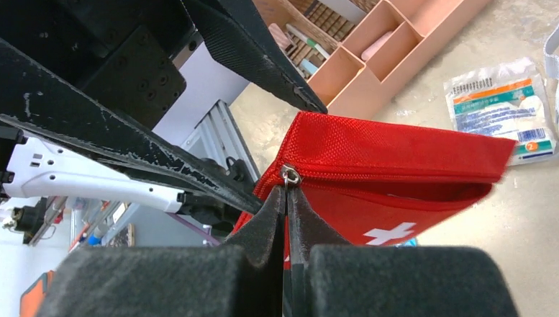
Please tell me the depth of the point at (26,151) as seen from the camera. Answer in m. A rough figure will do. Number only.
0.37
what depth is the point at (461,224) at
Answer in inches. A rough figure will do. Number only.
14
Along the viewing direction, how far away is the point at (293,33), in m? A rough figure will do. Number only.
0.63
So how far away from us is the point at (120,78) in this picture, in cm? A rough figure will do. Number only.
14
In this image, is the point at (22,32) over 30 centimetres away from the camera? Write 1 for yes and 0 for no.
0
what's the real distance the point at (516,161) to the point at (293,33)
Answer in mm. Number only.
457
